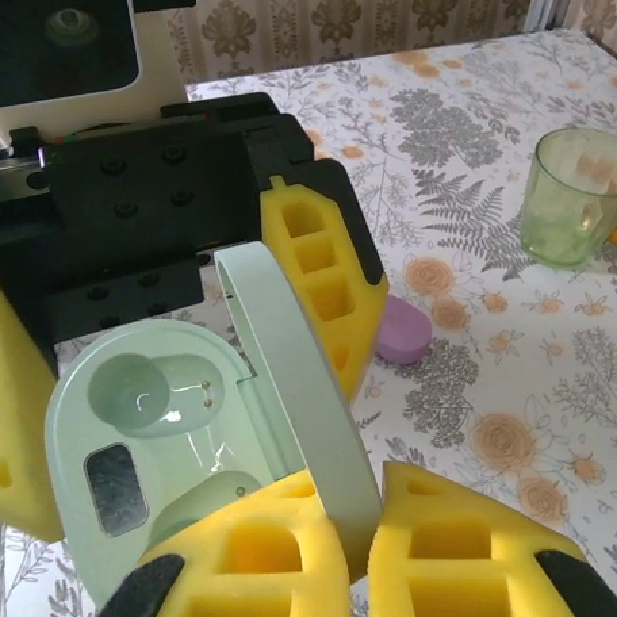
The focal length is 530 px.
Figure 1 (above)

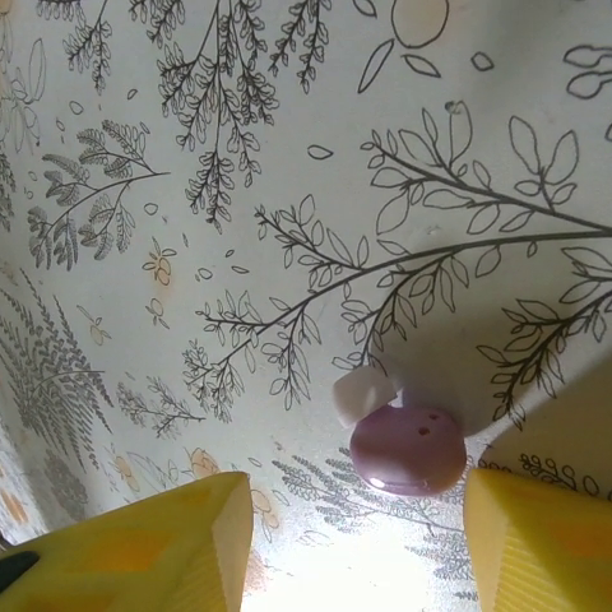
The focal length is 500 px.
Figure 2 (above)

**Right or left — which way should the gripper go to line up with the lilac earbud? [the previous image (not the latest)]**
Right.

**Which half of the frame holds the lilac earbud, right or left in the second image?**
Right.

